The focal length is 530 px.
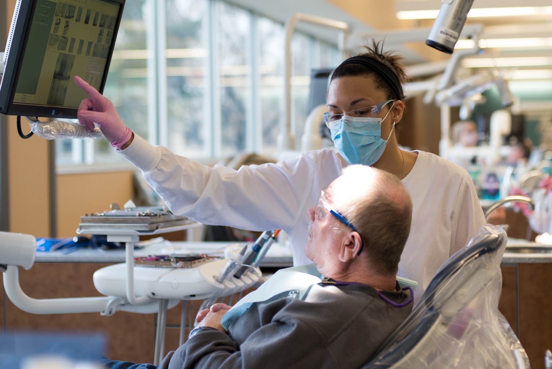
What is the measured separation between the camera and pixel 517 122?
10242mm

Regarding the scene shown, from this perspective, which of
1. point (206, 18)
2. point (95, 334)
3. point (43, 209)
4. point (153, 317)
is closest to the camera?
point (95, 334)

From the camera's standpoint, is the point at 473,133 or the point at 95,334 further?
the point at 473,133

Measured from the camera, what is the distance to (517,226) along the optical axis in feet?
15.0

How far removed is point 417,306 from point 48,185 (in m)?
3.04

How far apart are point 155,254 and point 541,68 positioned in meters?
12.6

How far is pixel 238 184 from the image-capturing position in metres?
1.62

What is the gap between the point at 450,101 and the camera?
5.36 metres

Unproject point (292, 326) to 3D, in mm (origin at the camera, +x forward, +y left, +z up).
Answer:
(1092, -34, -291)

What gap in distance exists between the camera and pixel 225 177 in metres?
1.62

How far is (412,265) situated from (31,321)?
1.86 metres

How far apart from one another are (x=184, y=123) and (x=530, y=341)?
15.6 feet

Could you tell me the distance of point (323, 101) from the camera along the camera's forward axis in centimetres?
351

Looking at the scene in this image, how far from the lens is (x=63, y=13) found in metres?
1.33

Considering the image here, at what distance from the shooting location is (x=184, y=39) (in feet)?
20.4

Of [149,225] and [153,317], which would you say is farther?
[153,317]

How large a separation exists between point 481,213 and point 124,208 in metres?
1.29

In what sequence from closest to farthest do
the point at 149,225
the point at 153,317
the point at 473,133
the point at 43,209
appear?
the point at 149,225, the point at 153,317, the point at 43,209, the point at 473,133

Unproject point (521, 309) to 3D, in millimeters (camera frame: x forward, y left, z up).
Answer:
(2373, -1096, -558)

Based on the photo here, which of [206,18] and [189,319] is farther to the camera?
[206,18]

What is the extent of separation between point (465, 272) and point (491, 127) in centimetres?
811

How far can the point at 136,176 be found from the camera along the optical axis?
17.6 ft

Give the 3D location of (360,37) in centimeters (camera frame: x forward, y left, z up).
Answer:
(397, -63, 109)
